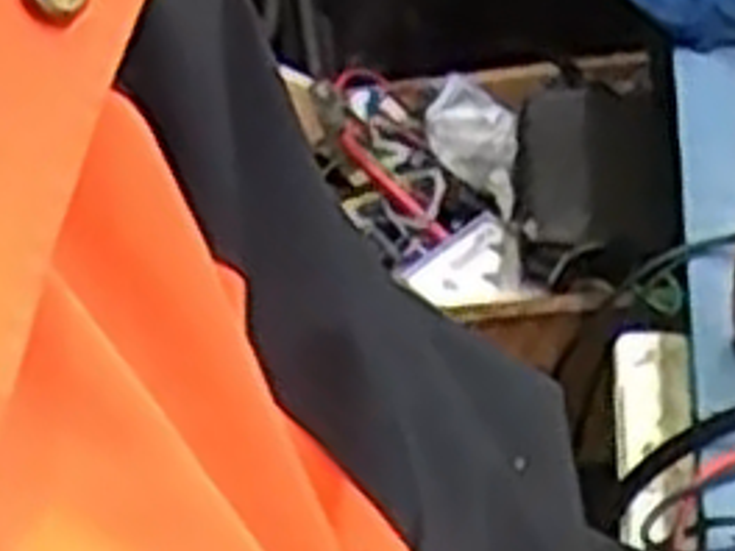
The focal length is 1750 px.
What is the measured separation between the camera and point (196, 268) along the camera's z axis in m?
0.268

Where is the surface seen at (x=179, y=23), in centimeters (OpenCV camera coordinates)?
(-3.0, -4.1, 28.7)

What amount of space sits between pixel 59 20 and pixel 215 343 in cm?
5.3

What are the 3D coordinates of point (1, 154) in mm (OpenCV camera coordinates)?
(-48, -16, 238)

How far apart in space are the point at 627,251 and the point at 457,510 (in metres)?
0.578

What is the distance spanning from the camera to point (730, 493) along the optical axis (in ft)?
1.861

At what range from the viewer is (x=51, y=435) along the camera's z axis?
23.8cm

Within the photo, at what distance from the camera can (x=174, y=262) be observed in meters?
0.267

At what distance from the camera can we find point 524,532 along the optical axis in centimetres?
33.4

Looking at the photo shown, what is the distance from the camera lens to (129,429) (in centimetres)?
24.5

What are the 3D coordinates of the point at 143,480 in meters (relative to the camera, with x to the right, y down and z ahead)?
(-0.031, 0.028, 0.245)

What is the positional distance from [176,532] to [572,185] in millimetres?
709

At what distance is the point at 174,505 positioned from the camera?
0.812 feet

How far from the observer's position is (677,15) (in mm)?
894

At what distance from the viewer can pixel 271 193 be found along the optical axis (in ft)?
0.966

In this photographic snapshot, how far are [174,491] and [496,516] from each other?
95 millimetres
